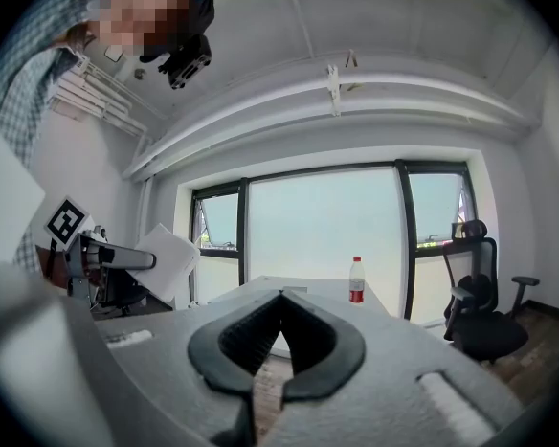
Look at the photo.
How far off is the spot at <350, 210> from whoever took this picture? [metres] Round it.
1.3 m

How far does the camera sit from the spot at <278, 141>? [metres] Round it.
1.2 m

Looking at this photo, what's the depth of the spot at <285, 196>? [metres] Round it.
1.5 m

